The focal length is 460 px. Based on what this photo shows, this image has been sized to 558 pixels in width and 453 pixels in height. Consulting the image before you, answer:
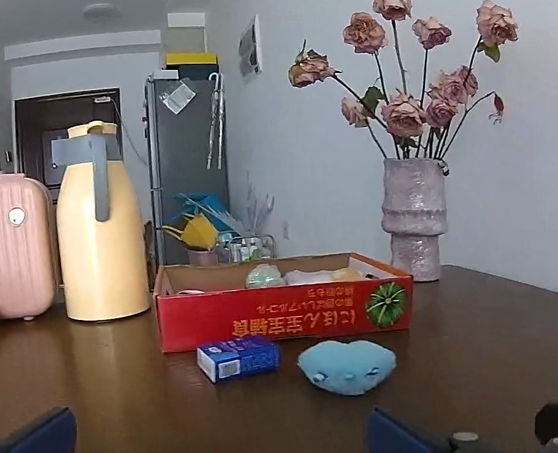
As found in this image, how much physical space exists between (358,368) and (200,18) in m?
4.073

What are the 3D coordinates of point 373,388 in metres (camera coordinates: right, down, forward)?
(0.092, 0.150, 0.410)

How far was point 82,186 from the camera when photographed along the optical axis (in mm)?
645

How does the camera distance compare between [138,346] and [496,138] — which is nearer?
[138,346]

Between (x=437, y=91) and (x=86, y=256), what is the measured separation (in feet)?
2.146

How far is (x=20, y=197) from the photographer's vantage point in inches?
25.35

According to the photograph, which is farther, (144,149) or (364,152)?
(144,149)

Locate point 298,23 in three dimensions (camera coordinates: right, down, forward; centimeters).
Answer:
(10.5, -90.8, 190.7)

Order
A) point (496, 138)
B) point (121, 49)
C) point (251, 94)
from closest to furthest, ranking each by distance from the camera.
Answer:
point (496, 138)
point (251, 94)
point (121, 49)

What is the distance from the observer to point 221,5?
3.177 m

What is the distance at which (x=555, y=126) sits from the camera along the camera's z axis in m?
0.748

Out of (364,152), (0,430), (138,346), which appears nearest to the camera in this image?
(0,430)

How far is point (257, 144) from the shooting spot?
266.2 centimetres

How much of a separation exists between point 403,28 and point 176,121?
2.374m

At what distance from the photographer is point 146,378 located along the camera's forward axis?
17.57 inches

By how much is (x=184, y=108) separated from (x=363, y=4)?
7.052 feet

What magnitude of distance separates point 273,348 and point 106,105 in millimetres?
4877

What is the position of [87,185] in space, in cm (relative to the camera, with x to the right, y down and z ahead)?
(-28.1, -6.8, 64.3)

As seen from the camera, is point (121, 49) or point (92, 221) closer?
point (92, 221)

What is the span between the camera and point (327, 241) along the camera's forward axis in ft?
6.026

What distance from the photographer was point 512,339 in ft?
1.722

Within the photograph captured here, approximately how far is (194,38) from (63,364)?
12.772 feet

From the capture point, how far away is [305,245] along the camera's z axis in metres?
2.065
